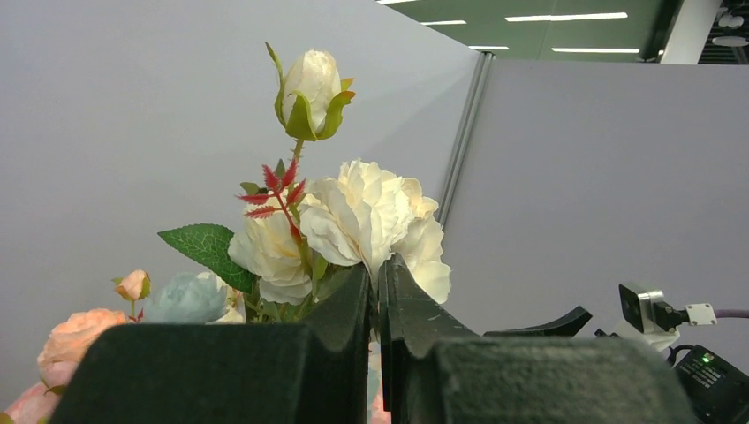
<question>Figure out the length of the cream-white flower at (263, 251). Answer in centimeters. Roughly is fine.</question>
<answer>Estimated 4 centimeters.</answer>
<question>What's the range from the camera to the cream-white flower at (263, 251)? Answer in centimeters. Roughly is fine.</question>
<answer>It's roughly 16 centimeters from the lens.</answer>
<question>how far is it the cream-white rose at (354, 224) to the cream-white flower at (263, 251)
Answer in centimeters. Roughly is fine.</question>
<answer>They're about 5 centimeters apart.</answer>
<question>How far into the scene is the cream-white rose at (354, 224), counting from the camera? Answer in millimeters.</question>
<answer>Its depth is about 137 millimeters.</answer>
